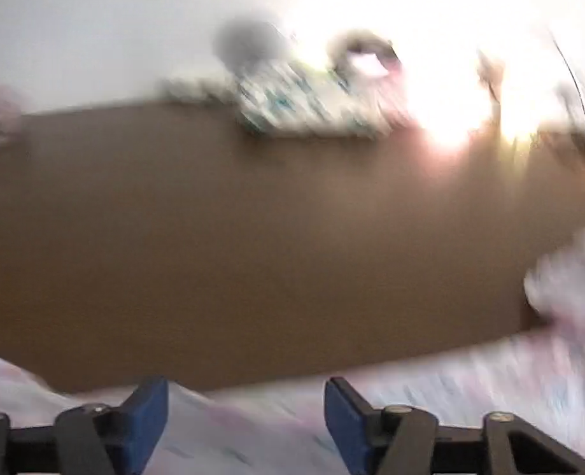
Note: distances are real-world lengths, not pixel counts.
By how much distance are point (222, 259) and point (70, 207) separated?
144 millimetres

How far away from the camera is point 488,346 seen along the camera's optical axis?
21.6 cm

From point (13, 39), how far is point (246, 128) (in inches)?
19.60

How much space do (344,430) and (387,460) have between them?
3.7 cm

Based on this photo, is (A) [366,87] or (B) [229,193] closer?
(B) [229,193]

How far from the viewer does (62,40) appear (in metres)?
0.67

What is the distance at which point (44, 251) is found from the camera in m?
0.28

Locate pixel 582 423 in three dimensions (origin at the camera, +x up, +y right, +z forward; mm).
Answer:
(-76, 127, 164)

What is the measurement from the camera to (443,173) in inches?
15.64

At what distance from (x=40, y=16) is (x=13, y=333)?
25.84 inches

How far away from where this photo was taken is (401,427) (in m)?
0.09

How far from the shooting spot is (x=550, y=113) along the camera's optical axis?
56.4 centimetres

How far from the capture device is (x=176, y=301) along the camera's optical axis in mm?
241

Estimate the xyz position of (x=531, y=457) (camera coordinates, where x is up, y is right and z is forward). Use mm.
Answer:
(-42, 49, 78)

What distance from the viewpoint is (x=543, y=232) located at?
0.32 m

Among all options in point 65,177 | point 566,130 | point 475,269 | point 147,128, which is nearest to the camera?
point 475,269

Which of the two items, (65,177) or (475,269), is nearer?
(475,269)
